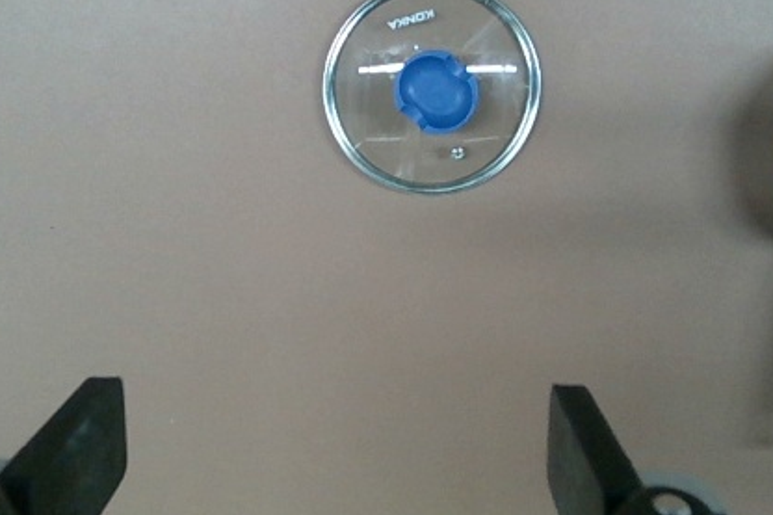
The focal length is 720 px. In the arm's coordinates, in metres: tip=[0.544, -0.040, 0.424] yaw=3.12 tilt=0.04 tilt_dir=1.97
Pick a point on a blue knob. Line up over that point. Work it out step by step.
Blue knob: pixel (437, 93)
Going straight down, the gripper lands at: (362, 164)
Error right in the image: about 0.056 m
Error up in the image: about 0.059 m
Image right, in the arm's axes = (cos(yaw), sin(yaw)) = (cos(3.12), sin(3.12)) = (-1.000, 0.022)
Image up, in the arm's axes = (-sin(yaw), cos(yaw)) = (-0.022, -1.000)
Move = error right * image right + error up * image up = 0.056 * (-1.000, 0.022) + 0.059 * (-0.022, -1.000) = (-0.057, -0.058) m
Target = tip + move = (0.544, -0.040) + (-0.057, -0.058) = (0.487, -0.098) m
Distance to move = sqrt((-0.057)^2 + (-0.058)^2) = 0.081 m
Lined up before the move (within 0.02 m)? 0.081 >= 0.02, so no
